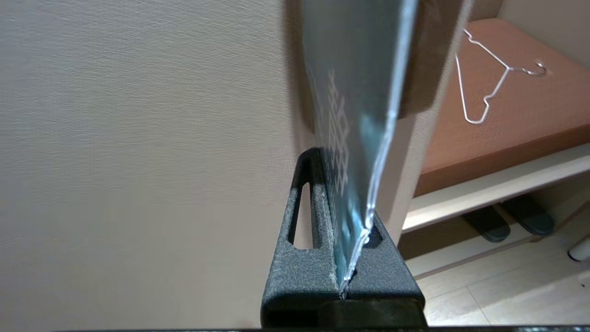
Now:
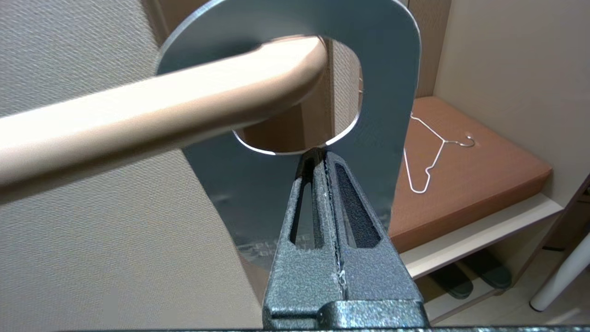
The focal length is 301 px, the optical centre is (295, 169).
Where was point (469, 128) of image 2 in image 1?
[540, 54]
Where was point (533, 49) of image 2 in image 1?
out of view
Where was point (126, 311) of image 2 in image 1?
[167, 198]
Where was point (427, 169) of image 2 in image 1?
[486, 98]
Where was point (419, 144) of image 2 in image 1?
[478, 70]
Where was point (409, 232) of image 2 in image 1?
[459, 164]
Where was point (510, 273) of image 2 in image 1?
[553, 220]
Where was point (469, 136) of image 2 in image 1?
[540, 64]
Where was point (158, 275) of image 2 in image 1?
[202, 157]
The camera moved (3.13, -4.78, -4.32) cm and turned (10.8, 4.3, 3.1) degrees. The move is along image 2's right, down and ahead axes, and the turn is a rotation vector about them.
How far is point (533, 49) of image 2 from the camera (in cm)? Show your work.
Same point in image 1: out of view, so can't triangulate
Estimated depth: about 68.1 cm
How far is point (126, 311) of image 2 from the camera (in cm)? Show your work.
Same point in image 1: (167, 198)
Lens distortion: small
With the camera's turn undone = (167, 198) rotated by (-10.8, -4.3, -3.1) degrees = (137, 267)
Parallax in y = 267 - 311 = -44 px
Pixels from centre = 267 - 169 = 98 px
Depth = (focal length * move down - pixels from centre * move ahead) / parallax = (301 * (-4.78) - 98 * (-4.32)) / (-44) = (-1438.78 - (-423.36)) / (-44) = -1015.42 / (-44) = 23.1 cm
